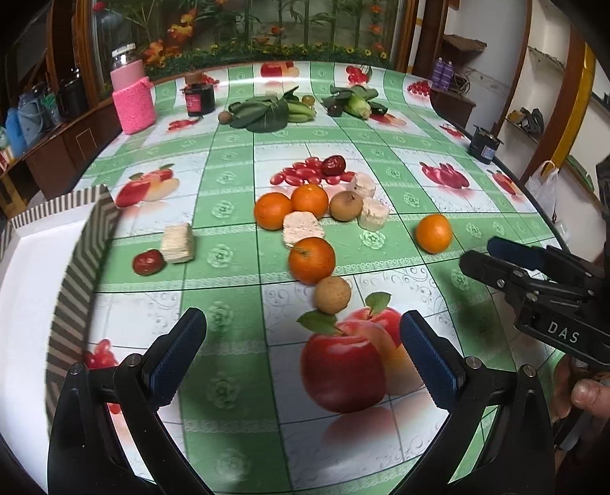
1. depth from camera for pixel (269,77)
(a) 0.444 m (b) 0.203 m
(a) 0.444 m
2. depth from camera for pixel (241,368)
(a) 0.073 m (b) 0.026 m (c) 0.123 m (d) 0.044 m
(c) 0.123 m
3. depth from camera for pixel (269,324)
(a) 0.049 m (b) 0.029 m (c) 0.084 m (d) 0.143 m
(d) 0.143 m
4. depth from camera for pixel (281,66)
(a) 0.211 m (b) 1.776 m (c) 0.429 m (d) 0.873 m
(c) 0.429 m
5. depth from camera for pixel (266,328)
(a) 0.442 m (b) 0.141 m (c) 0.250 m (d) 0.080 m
(b) 0.141 m
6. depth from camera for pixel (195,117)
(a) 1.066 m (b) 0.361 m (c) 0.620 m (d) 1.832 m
(b) 0.361 m
